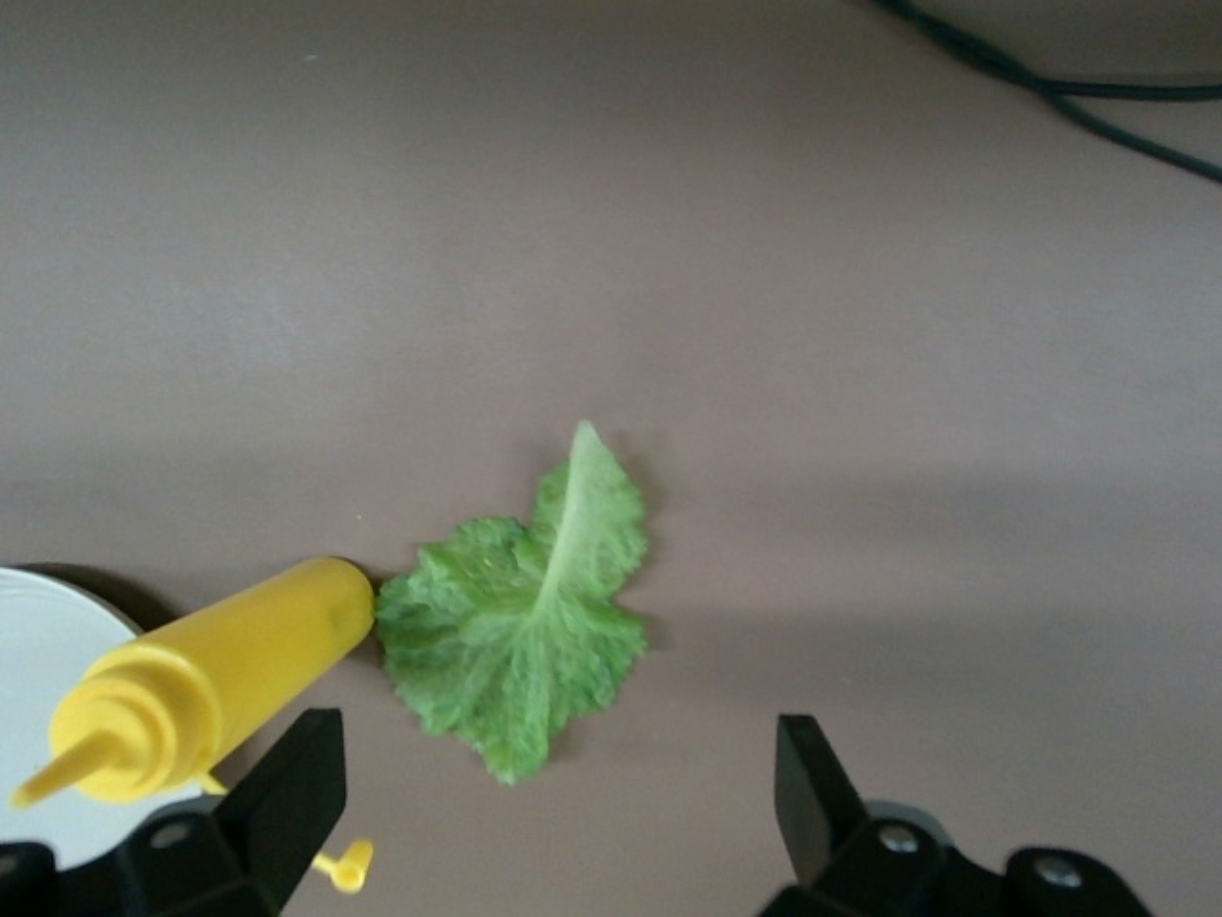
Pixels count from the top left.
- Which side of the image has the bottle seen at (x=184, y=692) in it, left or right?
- left
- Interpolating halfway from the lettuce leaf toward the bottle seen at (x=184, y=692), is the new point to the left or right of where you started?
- left
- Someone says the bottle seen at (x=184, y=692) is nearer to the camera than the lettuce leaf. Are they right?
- yes
